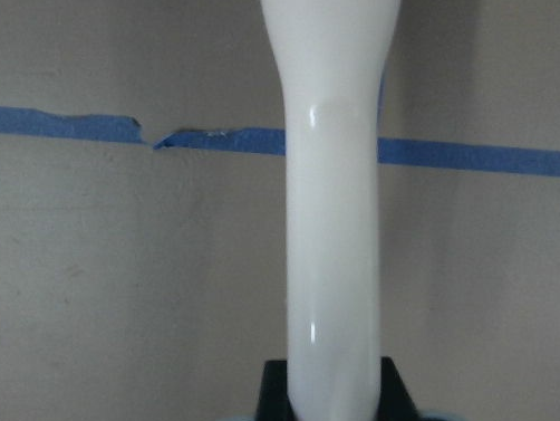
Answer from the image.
[request] Estimate how far from the lens the spot at pixel (x=201, y=137) is. No need to be exact.
[reply] 8 in.
[request] how far away is the spot at pixel (x=200, y=65) from the spot at pixel (x=285, y=36)
No need to be exact.
[reply] 3 in.
[request] Tell me the distance from the viewpoint to the spot at pixel (x=332, y=104). No need to be exact.
[reply] 5 in.
[request] Find the real distance, not the image one, between the spot at pixel (x=210, y=398) and the spot at pixel (x=332, y=104). No need to be exact.
[reply] 6 in.
[request] depth from camera for the spot at pixel (x=92, y=318)
No need to be exact.
[reply] 9 in.
[request] Estimate how far from the lens the spot at pixel (x=370, y=18) is. No need to be exact.
[reply] 5 in.
[request] For this image, determine the depth of the spot at pixel (x=200, y=65). No need to be exact.
[reply] 7 in.
